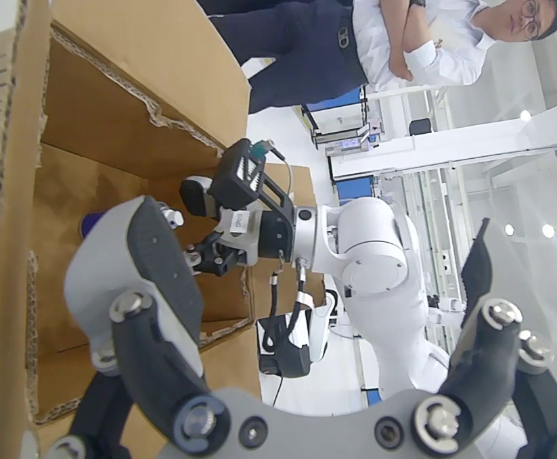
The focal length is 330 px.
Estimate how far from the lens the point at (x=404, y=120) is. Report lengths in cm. Somewhere near 529.1 cm.
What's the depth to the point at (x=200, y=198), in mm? About 401 mm from the camera.
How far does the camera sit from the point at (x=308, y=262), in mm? The camera is 366 mm from the point at (x=308, y=262).
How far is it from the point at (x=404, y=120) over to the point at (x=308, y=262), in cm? They're about 571.0 cm apart.
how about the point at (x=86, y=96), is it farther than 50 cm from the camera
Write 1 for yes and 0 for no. 0
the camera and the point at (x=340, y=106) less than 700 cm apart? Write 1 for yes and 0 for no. 1
